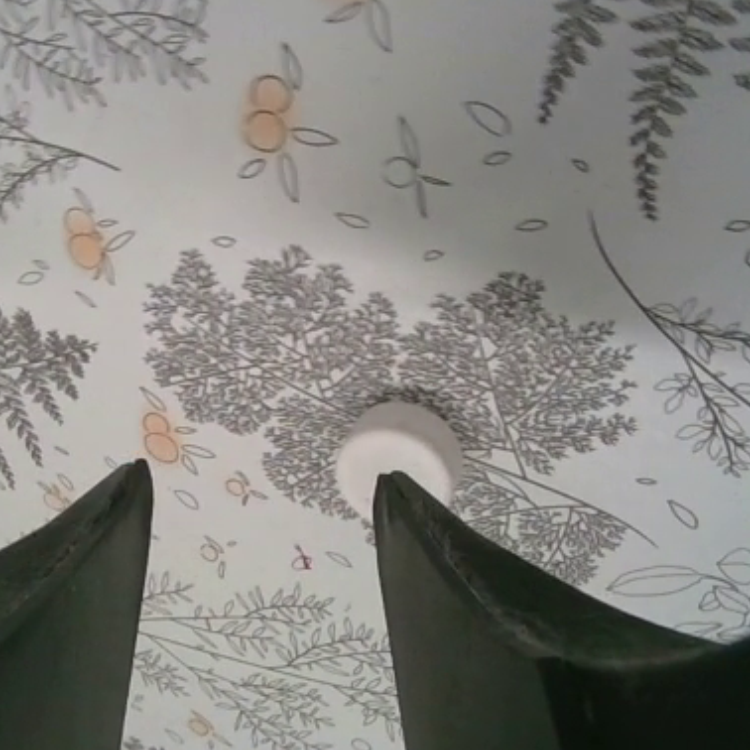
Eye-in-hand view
I'm aiming for the white cap: left or right from here?
Right.
